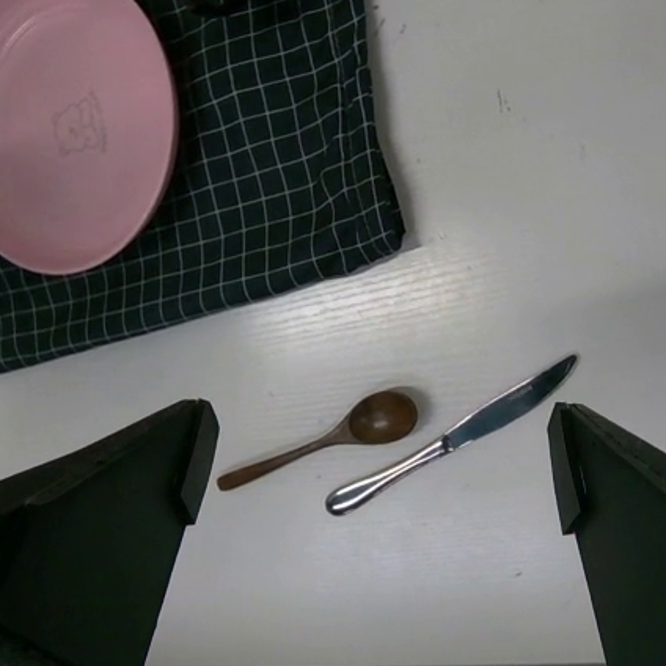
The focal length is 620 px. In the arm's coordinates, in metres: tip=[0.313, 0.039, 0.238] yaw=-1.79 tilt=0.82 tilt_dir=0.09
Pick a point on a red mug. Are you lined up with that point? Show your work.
Red mug: pixel (206, 7)
Spot straight below the gripper: (515, 332)
Error right in the picture ≈ -0.167 m
Error up in the picture ≈ 0.183 m
Picture right, in the arm's axes = (cos(yaw), sin(yaw)) = (cos(-1.79), sin(-1.79)) = (-0.217, -0.976)
Picture up, in the arm's axes = (-sin(yaw), cos(yaw)) = (0.976, -0.217)
Move = error right × picture right + error up × picture up = -0.167 × (-0.217, -0.976) + 0.183 × (0.976, -0.217) = (0.215, 0.123) m
Goal = tip + move = (0.313, 0.039) + (0.215, 0.123) = (0.528, 0.162) m
Distance to move = √(0.215² + 0.123²) = 0.248 m
Lined up (within 0.02 m)? 0.248 ≥ 0.02, so no
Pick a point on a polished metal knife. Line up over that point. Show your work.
Polished metal knife: pixel (526, 395)
Spot straight below the gripper: (515, 332)
Error right in the picture ≈ 0.007 m
Error up in the picture ≈ -0.036 m
Picture right, in the arm's axes = (cos(yaw), sin(yaw)) = (cos(-1.79), sin(-1.79)) = (-0.217, -0.976)
Picture up, in the arm's axes = (-sin(yaw), cos(yaw)) = (0.976, -0.217)
Move = error right × picture right + error up × picture up = 0.007 × (-0.217, -0.976) + (-0.036) × (0.976, -0.217) = (-0.037, 0.001) m
Goal = tip + move = (0.313, 0.039) + (-0.037, 0.001) = (0.276, 0.040) m
Distance to move = √((-0.037)² + 0.001²) = 0.037 m
Lined up to begin with (within 0.02 m)? 0.037 ≥ 0.02, so no
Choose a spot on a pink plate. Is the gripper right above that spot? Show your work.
Pink plate: pixel (55, 98)
Spot straight below the gripper: (515, 332)
Error right in the picture ≈ -0.318 m
Error up in the picture ≈ 0.157 m
Picture right, in the arm's axes = (cos(yaw), sin(yaw)) = (cos(-1.79), sin(-1.79)) = (-0.217, -0.976)
Picture up, in the arm's axes = (-sin(yaw), cos(yaw)) = (0.976, -0.217)
Move = error right × picture right + error up × picture up = -0.318 × (-0.217, -0.976) + 0.157 × (0.976, -0.217) = (0.222, 0.276) m
Goal = tip + move = (0.313, 0.039) + (0.222, 0.276) = (0.535, 0.315) m
Distance to move = √(0.222² + 0.276²) = 0.354 m
Lined up (within 0.02 m)? 0.354 ≥ 0.02, so no
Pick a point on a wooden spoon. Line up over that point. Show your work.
Wooden spoon: pixel (384, 418)
Spot straight below the gripper: (515, 332)
Error right in the picture ≈ -0.075 m
Error up in the picture ≈ -0.053 m
Picture right, in the arm's axes = (cos(yaw), sin(yaw)) = (cos(-1.79), sin(-1.79)) = (-0.217, -0.976)
Picture up, in the arm's axes = (-sin(yaw), cos(yaw)) = (0.976, -0.217)
Move = error right × picture right + error up × picture up = -0.075 × (-0.217, -0.976) + (-0.053) × (0.976, -0.217) = (-0.035, 0.085) m
Goal = tip + move = (0.313, 0.039) + (-0.035, 0.085) = (0.278, 0.124) m
Distance to move = √((-0.035)² + 0.085²) = 0.092 m
Lined up to begin with (within 0.02 m)? 0.092 ≥ 0.02, so no
